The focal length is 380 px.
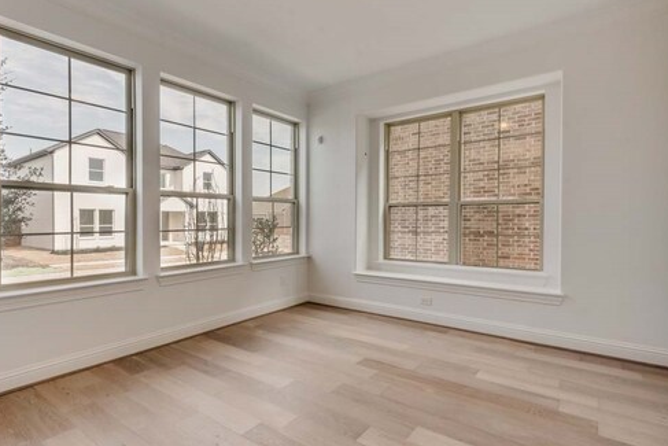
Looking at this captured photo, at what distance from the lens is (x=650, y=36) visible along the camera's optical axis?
285 cm

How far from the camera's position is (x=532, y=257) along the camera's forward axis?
370 centimetres

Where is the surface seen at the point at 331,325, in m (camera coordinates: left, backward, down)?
(0.03, -3.96, 1.06)

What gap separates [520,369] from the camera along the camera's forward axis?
2861 millimetres

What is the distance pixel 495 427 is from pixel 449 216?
245cm

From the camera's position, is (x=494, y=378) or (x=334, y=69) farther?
(x=334, y=69)

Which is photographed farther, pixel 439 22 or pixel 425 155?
pixel 425 155

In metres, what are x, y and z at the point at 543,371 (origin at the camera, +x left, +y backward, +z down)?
(-1.56, -2.83, 1.09)

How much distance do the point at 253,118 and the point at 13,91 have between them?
2.16 meters

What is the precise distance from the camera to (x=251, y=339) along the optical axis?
139 inches

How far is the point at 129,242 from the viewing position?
3.25 metres

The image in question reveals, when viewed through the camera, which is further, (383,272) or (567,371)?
(383,272)

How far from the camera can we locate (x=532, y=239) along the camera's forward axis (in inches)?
146

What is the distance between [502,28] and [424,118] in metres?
1.30

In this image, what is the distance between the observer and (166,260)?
3.51 meters

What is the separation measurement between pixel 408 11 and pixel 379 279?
2.74m

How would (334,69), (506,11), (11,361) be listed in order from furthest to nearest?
(334,69) → (506,11) → (11,361)

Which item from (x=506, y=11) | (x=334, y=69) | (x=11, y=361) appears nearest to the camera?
(x=11, y=361)

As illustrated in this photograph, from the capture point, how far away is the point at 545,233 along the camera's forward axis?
141 inches

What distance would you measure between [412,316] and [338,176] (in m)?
1.87

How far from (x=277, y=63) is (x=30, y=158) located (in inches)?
95.1

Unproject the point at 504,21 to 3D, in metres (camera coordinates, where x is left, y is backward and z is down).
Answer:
(-1.43, -3.14, -1.70)

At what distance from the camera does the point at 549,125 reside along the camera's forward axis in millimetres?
3517
